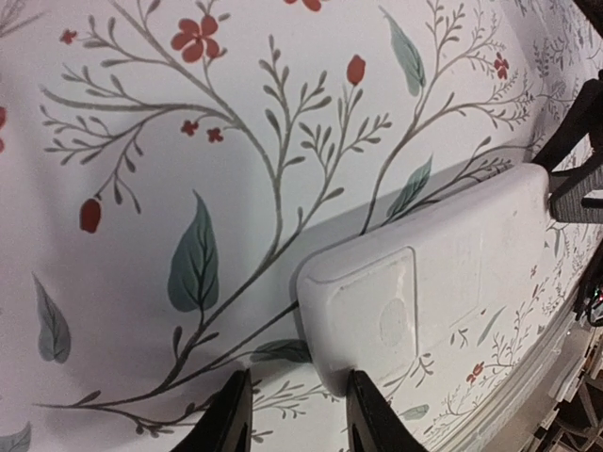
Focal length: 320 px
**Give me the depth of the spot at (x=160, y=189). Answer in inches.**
2.9 in.

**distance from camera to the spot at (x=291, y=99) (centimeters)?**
8.2 cm.

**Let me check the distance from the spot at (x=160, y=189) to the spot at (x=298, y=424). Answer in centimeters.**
10.3 cm.

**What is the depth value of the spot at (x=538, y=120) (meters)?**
0.145 m.

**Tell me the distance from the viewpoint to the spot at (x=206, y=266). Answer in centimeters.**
8.2 cm.

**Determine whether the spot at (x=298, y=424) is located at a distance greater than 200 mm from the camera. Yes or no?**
No.

